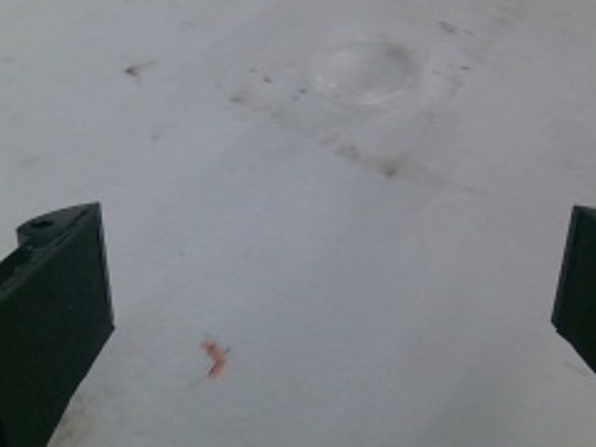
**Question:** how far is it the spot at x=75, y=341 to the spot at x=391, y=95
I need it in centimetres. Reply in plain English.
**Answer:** The distance is about 17.5 centimetres.

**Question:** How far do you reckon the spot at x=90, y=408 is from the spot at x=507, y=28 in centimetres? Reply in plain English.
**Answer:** Roughly 24.1 centimetres.

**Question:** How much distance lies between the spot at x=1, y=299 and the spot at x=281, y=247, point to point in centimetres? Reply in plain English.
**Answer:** Roughly 11.6 centimetres.

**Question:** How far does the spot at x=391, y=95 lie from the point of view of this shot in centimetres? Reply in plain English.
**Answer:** Around 22.7 centimetres.

